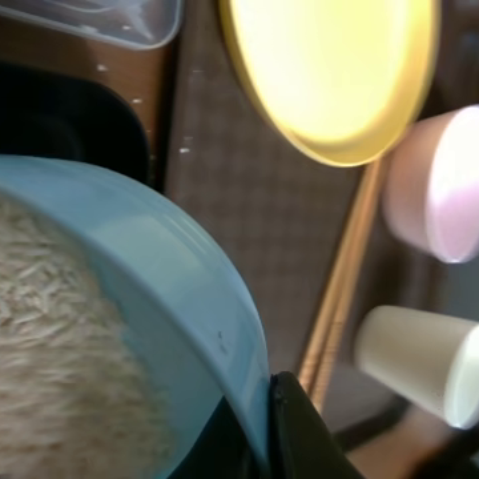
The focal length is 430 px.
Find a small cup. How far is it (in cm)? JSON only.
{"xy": [445, 184], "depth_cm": 38.0}
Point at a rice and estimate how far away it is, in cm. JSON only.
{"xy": [19, 401], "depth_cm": 10.4}
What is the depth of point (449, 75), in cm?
38.2
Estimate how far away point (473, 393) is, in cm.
31.1
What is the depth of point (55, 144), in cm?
17.5
